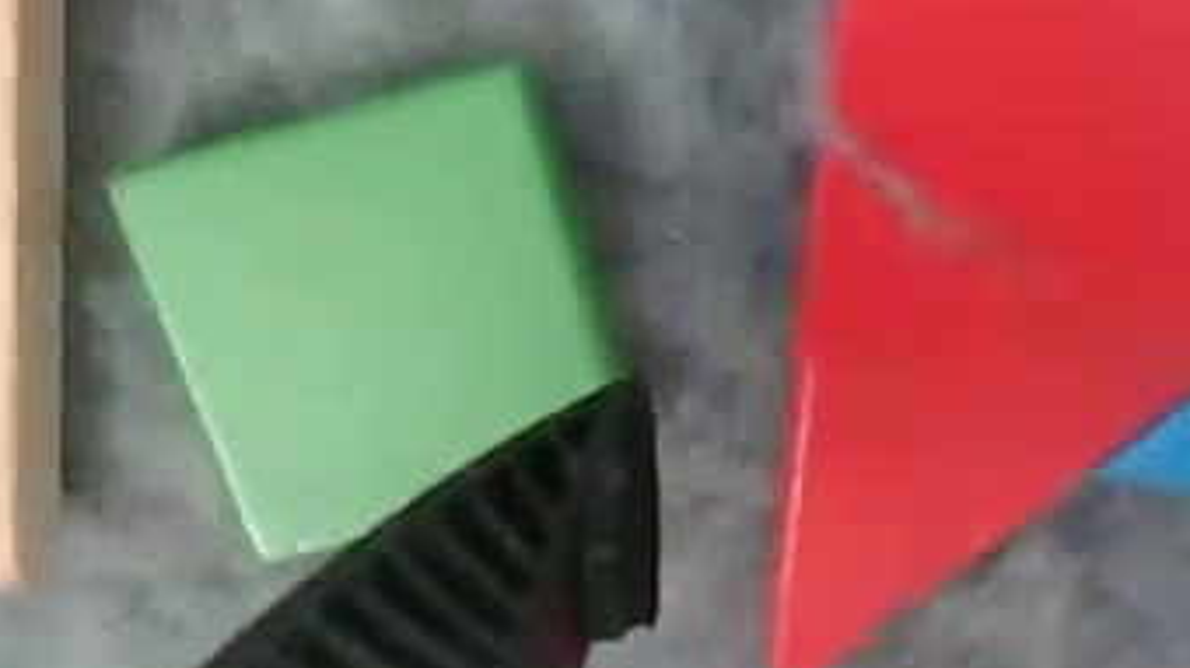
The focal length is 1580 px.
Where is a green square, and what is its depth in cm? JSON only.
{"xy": [362, 302], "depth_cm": 13.4}
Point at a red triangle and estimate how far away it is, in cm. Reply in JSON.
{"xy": [1100, 208], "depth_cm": 12.7}
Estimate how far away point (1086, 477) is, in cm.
13.3
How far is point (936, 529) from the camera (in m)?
0.135
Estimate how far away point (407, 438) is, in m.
0.137
